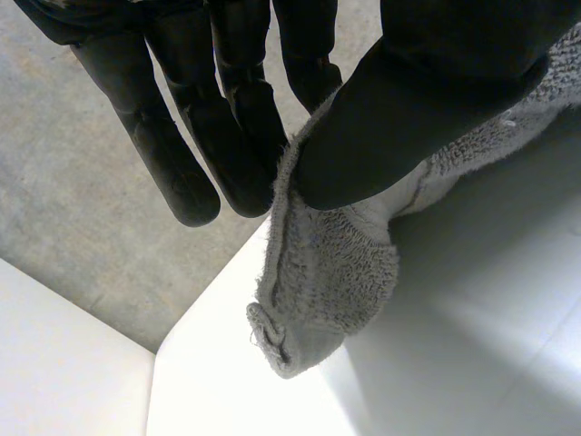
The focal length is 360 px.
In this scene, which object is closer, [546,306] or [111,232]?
[546,306]

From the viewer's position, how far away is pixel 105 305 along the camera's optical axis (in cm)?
62.3

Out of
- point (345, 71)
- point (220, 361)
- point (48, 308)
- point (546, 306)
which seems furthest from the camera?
point (345, 71)

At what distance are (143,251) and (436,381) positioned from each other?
55.1 cm

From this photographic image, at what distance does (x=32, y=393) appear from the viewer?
0.39 m

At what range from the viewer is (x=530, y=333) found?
0.577 feet

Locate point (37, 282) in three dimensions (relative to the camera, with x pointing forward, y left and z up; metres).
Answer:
(0.574, 0.413, -0.099)

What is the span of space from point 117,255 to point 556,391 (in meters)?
0.62

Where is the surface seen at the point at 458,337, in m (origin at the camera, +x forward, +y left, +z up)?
(0.202, -0.096, -0.066)

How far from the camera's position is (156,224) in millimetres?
626

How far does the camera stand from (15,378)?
0.40 meters

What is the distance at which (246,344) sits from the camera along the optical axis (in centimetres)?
39.7

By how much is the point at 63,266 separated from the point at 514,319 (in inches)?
25.42

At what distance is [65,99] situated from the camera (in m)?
0.56

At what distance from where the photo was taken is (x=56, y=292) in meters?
0.59

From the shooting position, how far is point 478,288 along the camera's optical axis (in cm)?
21.3

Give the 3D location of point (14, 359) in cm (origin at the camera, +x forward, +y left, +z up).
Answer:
(41.7, 32.6, -16.3)

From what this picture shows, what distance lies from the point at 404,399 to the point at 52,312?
21.37 inches

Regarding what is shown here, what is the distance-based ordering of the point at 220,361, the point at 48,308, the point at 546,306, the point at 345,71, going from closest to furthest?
the point at 546,306 < the point at 220,361 < the point at 48,308 < the point at 345,71

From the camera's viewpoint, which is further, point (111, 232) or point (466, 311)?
point (111, 232)

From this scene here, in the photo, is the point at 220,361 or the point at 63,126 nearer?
the point at 220,361

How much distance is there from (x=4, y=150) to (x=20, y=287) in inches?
8.34

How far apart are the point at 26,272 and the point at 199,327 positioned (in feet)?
0.99
